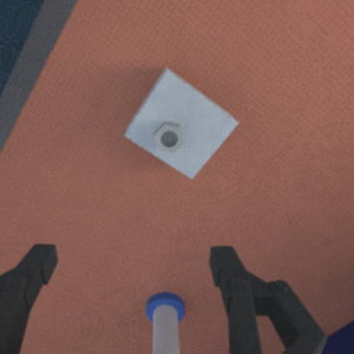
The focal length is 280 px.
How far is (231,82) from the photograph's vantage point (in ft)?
1.437

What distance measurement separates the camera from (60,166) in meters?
0.481

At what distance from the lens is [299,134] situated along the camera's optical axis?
482mm

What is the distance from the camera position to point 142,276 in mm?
604

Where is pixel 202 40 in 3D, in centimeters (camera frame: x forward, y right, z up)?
(41.0, 3.4, 20.0)

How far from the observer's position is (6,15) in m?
0.772

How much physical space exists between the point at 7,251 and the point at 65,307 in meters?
0.196

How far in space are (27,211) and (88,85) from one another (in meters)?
0.279

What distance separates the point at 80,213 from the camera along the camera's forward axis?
1.725ft

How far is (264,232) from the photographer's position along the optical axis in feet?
1.860

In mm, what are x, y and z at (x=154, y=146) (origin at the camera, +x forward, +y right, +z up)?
(414, -36, 45)

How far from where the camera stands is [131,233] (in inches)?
21.73

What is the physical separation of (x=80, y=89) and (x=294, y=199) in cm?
42.8
